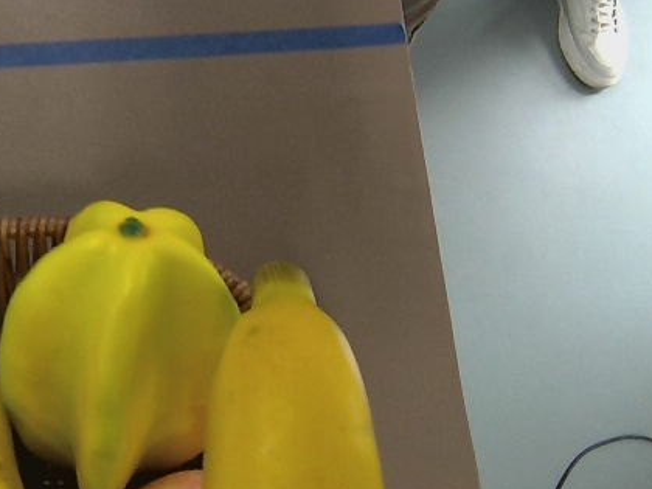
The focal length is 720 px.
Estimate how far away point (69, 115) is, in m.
0.294
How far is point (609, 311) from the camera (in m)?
1.191
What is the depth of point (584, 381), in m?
1.164
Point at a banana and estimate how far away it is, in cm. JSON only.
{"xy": [292, 457], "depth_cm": 12.9}
